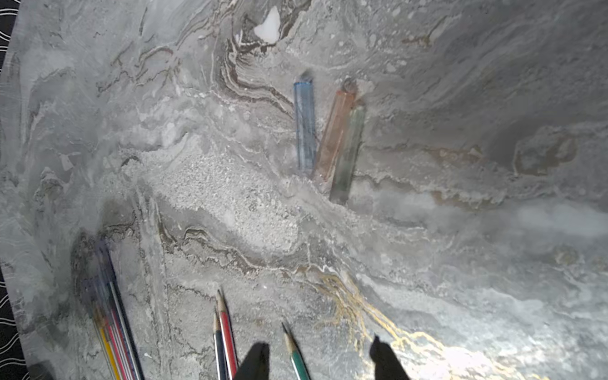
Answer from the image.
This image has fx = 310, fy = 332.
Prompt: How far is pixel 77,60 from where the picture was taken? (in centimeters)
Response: about 35.4 centimeters

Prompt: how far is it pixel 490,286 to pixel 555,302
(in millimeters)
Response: about 24 millimeters

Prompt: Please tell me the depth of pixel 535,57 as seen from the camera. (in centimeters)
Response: about 11.3 centimeters

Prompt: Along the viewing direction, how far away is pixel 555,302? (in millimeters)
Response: about 117 millimeters

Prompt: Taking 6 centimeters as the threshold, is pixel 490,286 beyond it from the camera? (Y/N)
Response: Y

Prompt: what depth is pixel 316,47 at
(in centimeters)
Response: about 17.1 centimeters

